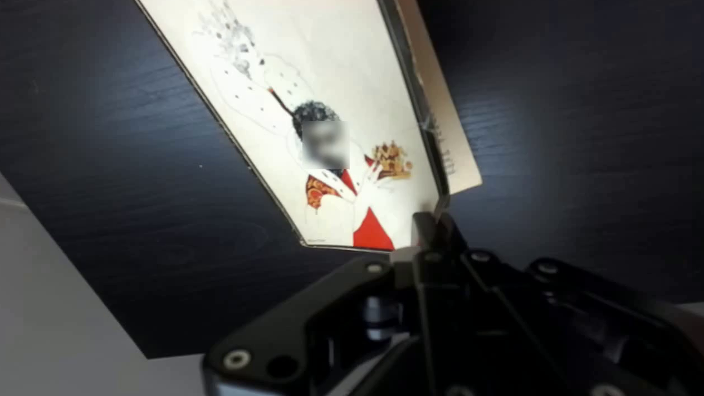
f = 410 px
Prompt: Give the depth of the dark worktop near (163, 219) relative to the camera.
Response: 10.1 in.

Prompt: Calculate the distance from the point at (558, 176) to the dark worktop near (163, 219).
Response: 9.2 in.

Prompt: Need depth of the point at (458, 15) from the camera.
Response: 7.1 in.

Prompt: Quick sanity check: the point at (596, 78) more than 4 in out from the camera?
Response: Yes.

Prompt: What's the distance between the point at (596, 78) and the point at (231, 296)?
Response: 10.1 in.

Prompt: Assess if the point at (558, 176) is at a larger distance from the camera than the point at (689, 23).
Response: Yes.

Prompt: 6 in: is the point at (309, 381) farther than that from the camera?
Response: No.

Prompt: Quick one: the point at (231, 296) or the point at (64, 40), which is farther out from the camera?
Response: The point at (231, 296).

